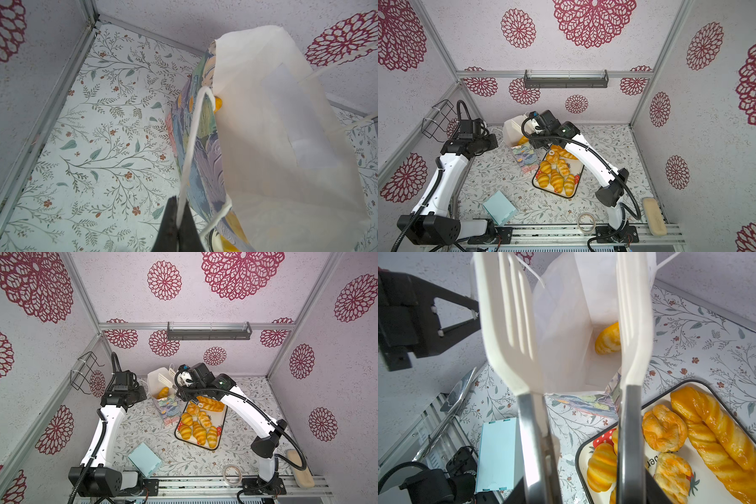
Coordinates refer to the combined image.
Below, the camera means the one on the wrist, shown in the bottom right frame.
(1) Checking alignment with the long twisted loaf at x=726, y=444: does the arm go left or right?
Solution: Right
(2) Checking alignment with the tray at x=578, y=461: does the arm go left or right?
Solution: Left
(3) you need to point at the tray at x=578, y=461 - up or down in your camera picture?
Solution: Down
(4) How far is the long twisted loaf at x=726, y=444 in front of your fingers, counting only the gripper's forward direction?
Solution: 144 millimeters
(5) gripper pushed 300 millimeters where it points... still short of the tray at x=578, y=461? (yes/no)
Solution: No
